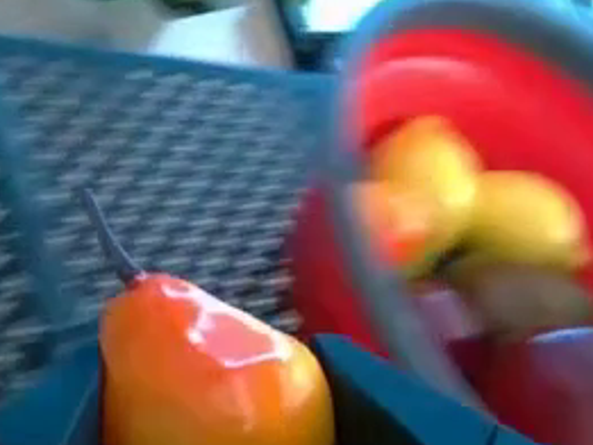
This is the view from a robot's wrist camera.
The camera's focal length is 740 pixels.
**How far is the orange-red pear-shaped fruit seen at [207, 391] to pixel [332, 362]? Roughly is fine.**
2 cm

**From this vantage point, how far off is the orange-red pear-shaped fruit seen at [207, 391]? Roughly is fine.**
9 cm

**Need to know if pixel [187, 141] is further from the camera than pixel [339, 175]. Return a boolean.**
true

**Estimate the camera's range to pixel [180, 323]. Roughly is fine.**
9 cm

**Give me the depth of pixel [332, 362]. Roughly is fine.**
10 cm

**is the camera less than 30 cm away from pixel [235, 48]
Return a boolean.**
false

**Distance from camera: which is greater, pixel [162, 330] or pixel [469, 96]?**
pixel [469, 96]

